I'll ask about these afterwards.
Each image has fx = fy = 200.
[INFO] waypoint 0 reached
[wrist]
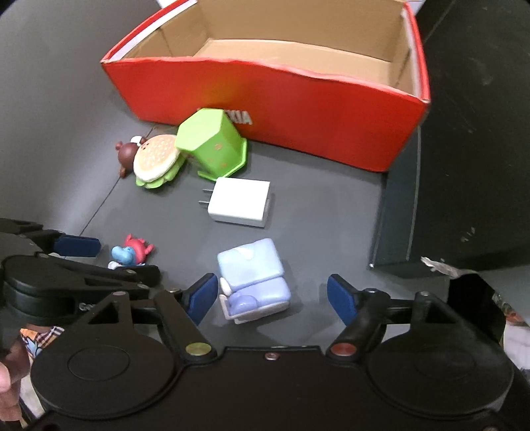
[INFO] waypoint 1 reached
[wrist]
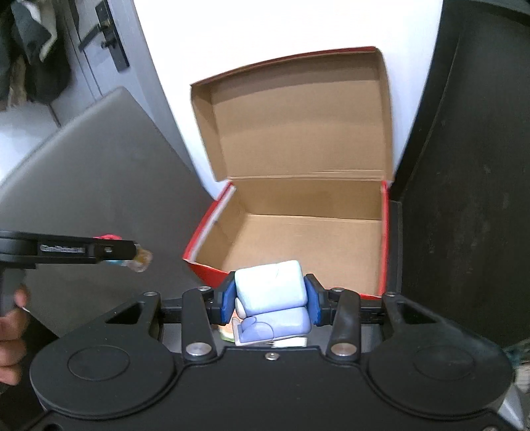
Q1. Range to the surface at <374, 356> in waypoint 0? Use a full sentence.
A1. The surface at <374, 356> in waypoint 0 has a depth from the camera of 49 mm.

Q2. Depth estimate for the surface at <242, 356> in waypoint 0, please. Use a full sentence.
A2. The estimated depth of the surface at <242, 356> in waypoint 0 from the camera is 54 mm.

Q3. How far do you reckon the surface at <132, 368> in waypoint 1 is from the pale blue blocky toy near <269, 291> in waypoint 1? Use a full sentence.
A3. The straight-line distance between the surface at <132, 368> in waypoint 1 and the pale blue blocky toy near <269, 291> in waypoint 1 is 88 mm.

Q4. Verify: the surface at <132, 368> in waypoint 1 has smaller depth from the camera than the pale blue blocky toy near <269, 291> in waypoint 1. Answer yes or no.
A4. Yes.

